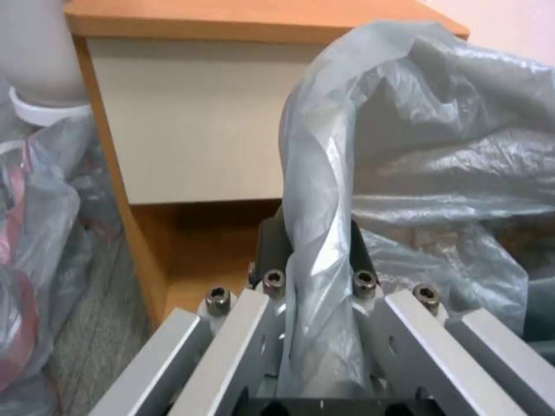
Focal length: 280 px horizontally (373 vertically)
**Question:** For the spot at pixel [258, 335] and the spot at pixel [63, 219], whose distance to the camera is larger?
**Answer:** The spot at pixel [63, 219]

**Question:** So how far away from us is the spot at pixel [15, 201] in this picture, in millimeters?
**Answer:** 533 millimetres

**Question:** What depth does the camera see the spot at pixel [299, 23] at, in millimeters?
**Answer:** 251 millimetres

**Question:** Find the distance between the spot at pixel [170, 211] and the camera. Report lengths in millimeters.
**Answer:** 550 millimetres

**Question:** Which sits in front relative to the camera, the spot at pixel [275, 156] or the spot at pixel [13, 227]?
**Answer:** The spot at pixel [275, 156]

